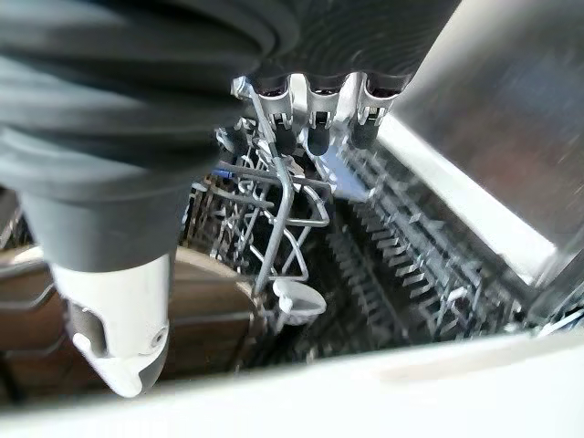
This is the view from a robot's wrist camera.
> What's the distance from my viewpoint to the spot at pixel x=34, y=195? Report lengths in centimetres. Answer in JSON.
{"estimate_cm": 5.6}
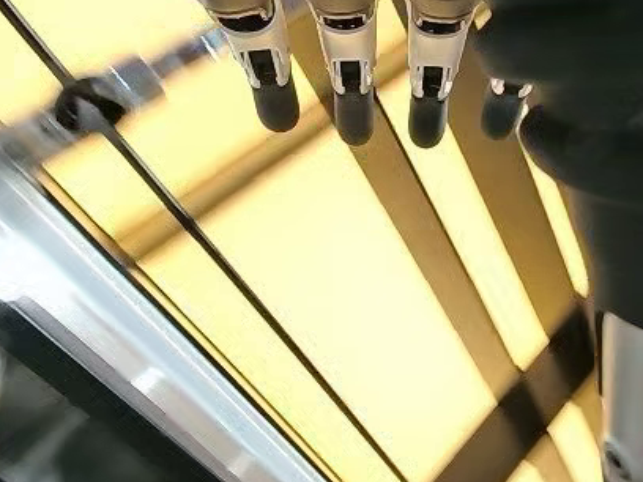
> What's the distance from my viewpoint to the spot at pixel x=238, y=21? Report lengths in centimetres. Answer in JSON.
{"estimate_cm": 12.5}
